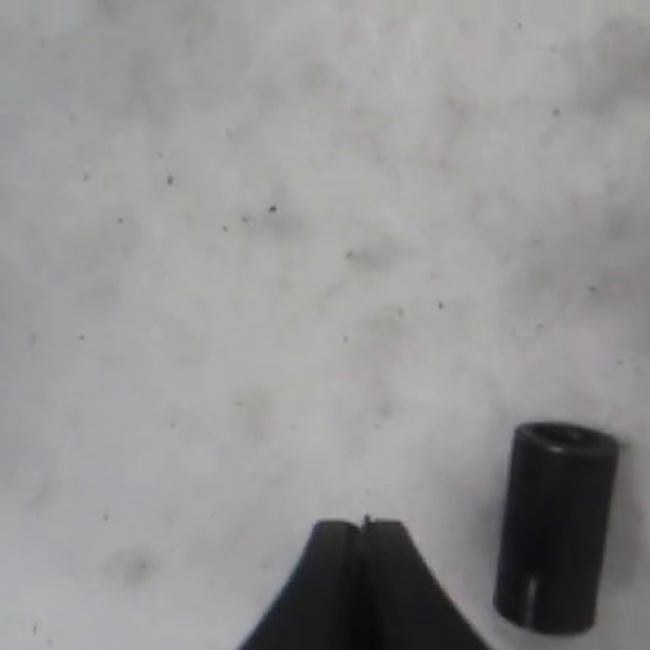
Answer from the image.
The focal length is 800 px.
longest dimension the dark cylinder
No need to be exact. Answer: My estimate is 4 cm.
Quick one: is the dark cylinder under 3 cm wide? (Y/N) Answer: Y
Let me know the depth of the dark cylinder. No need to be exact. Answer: I'd say 13 cm.
